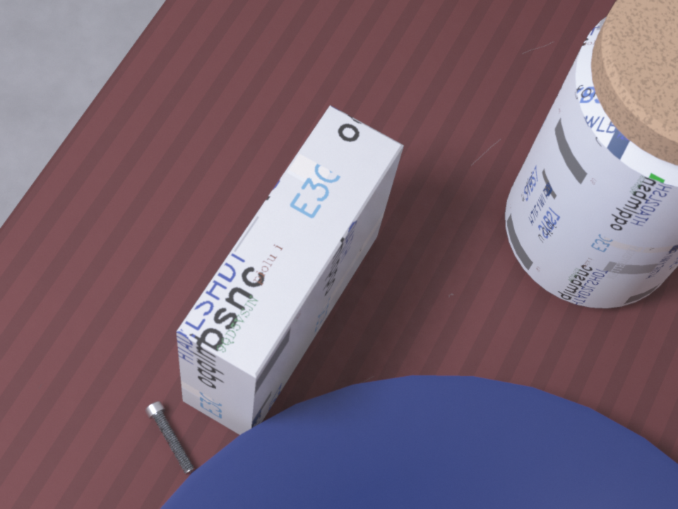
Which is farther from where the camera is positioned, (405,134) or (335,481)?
(405,134)

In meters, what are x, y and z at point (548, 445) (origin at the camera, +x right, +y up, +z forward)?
(0.071, -0.065, 0.409)

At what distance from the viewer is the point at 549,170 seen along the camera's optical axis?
1.298 feet

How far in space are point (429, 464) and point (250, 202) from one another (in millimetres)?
120

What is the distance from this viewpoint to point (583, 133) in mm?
364

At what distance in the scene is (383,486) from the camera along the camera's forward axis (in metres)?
0.41

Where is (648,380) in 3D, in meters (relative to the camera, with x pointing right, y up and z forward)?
(0.113, -0.046, 0.439)

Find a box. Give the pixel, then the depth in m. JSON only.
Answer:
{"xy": [286, 272], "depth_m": 0.364}

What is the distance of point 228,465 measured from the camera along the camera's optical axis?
0.39 metres

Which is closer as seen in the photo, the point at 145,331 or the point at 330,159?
the point at 330,159

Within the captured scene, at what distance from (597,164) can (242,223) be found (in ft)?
0.47

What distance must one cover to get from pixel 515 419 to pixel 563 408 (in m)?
0.02

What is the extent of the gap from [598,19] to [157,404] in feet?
0.80

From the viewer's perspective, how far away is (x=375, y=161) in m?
0.38

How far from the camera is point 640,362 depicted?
442 mm

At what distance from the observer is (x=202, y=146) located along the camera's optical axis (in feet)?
1.51

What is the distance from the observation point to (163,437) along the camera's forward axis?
41.4 centimetres
